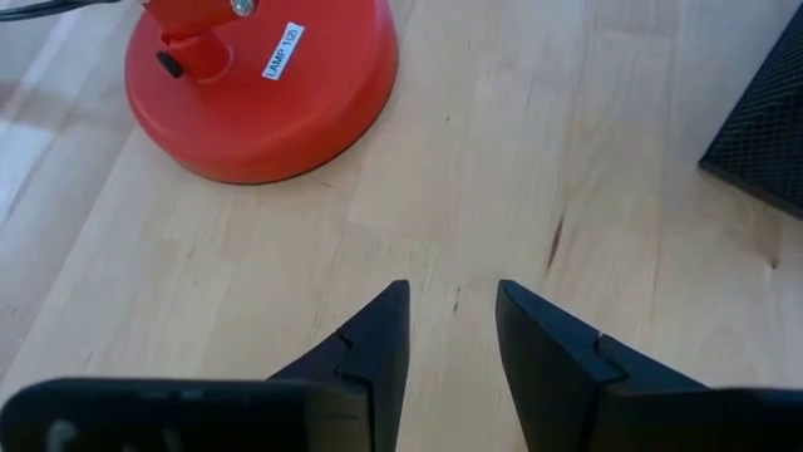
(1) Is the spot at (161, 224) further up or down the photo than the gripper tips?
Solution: Up.
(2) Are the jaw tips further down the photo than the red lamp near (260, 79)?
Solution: Yes.
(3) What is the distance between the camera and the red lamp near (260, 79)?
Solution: 19.8 centimeters.
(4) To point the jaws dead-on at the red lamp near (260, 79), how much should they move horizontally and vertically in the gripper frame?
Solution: 8.1 centimeters to the left and 5.7 centimeters up.
